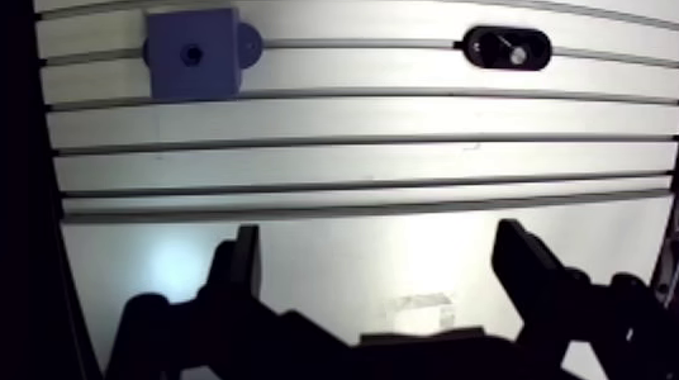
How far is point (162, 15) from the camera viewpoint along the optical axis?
36.7cm

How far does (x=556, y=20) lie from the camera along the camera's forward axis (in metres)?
0.480

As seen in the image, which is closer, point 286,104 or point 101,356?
point 286,104

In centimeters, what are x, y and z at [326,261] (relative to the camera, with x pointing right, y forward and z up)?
(-1.4, 53.9, -8.0)

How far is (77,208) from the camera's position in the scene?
0.489m

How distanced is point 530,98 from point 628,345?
43.8cm

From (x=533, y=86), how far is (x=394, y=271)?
26.4 cm

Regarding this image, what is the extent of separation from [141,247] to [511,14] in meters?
0.474

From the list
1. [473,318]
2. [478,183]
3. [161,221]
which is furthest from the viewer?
[473,318]

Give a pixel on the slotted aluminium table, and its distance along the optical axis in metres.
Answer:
(368, 164), 0.512 metres

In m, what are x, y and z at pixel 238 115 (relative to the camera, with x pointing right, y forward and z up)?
(-0.100, 0.477, 0.074)

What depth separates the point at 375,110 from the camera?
492mm

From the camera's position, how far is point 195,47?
38.6 cm

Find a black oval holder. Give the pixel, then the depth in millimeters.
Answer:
(506, 48), 457 millimeters

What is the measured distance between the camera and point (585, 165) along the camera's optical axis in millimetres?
549

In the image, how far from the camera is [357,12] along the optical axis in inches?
17.86

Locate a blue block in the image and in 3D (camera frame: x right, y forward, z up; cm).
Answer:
(193, 53), at (-12.4, 39.1, 11.7)

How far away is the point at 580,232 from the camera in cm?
56.9

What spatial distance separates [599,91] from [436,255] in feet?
0.921

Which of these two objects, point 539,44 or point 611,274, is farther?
point 611,274
